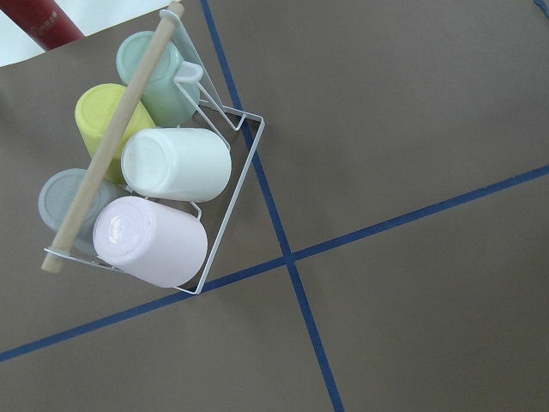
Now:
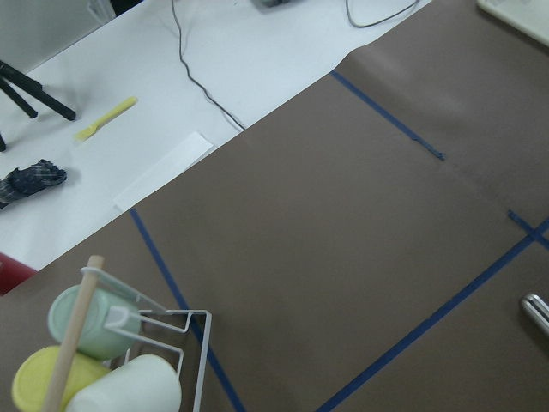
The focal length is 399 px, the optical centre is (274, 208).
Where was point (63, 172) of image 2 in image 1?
out of view
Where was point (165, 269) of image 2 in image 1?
[228, 66]
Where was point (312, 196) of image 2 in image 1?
[405, 33]
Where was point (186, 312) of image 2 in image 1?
[240, 114]
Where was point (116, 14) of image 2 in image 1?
out of view
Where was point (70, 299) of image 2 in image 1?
[143, 42]
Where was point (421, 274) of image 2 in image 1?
[493, 144]
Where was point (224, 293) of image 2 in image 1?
[283, 106]
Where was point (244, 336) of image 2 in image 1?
[294, 151]
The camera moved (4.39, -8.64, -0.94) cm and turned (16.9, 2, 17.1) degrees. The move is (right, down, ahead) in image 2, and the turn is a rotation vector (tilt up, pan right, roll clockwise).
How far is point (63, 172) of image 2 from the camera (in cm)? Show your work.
Match in image 1: out of view, so can't triangulate
Depth by eye ≈ 93.7 cm
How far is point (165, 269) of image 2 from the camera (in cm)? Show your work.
Match in image 1: (228, 66)
Lens distortion: small
Corrected for the turn = (228, 66) rotated by (-16.9, -2, -17.1) degrees = (196, 208)
Disparity in y = 208 - 269 = -61 px
Pixels from centre = 208 - 208 = 0 px
Depth = (focal length * move down - pixels from centre * move ahead) / disparity = (399 * (-8.64) - 0 * (-0.94)) / (-61) = (-3447.36 - 0) / (-61) = -3447.36 / (-61) = 56.5 cm
